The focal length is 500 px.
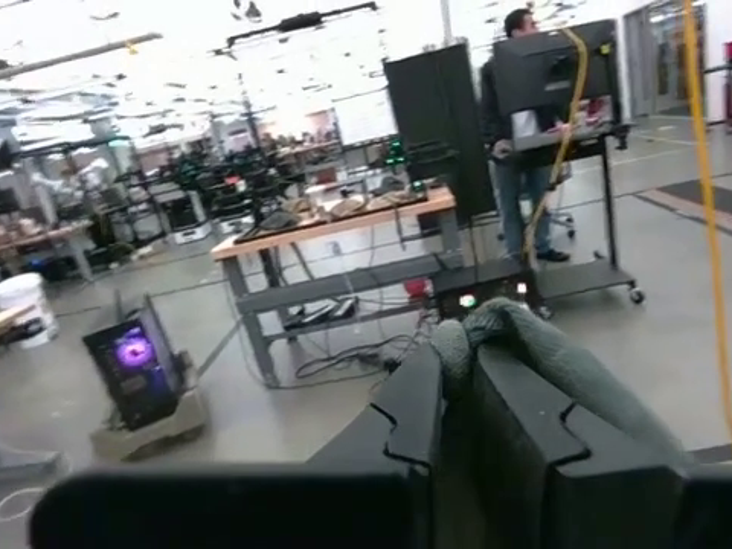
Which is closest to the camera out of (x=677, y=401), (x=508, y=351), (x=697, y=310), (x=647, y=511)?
(x=647, y=511)

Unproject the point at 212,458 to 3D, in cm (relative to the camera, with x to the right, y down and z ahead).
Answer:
(-66.0, 79.7, 218.0)

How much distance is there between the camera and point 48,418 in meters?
2.81

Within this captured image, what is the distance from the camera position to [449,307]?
7.349 feet

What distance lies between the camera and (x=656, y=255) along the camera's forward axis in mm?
3072

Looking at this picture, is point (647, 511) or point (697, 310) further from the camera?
point (697, 310)

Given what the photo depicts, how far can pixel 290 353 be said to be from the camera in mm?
2978

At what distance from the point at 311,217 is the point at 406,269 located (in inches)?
21.16

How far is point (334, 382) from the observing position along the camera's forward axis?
255.7cm

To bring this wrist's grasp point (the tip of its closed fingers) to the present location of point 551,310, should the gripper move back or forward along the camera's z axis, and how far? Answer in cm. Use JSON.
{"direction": "forward", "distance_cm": 257.9}

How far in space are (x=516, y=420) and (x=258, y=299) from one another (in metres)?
2.54

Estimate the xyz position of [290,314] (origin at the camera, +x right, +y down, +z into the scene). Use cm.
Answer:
(-42.3, 23.1, 285.5)

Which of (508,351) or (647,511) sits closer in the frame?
(647,511)

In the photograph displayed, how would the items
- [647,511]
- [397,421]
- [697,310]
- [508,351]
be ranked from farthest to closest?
[697,310]
[508,351]
[397,421]
[647,511]

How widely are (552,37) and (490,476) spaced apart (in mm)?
2708

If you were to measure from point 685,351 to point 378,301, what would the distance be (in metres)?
1.52

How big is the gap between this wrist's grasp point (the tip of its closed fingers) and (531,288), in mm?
2233

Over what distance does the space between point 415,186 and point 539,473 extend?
2.63 metres

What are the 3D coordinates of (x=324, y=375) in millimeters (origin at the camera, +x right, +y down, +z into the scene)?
(-217, 539, 2643)

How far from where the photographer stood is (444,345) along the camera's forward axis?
0.10 meters

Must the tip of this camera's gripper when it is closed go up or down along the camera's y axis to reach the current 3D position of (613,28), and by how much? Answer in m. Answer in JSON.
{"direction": "up", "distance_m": 1.202}

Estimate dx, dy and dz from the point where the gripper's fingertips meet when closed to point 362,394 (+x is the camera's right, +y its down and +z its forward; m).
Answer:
(-0.033, 0.559, 2.280)

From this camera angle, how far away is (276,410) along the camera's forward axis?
7.938 ft

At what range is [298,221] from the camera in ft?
8.11

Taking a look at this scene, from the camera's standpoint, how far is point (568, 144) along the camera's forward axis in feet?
8.19

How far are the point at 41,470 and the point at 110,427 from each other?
14.31 inches

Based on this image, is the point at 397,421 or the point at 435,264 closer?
the point at 397,421
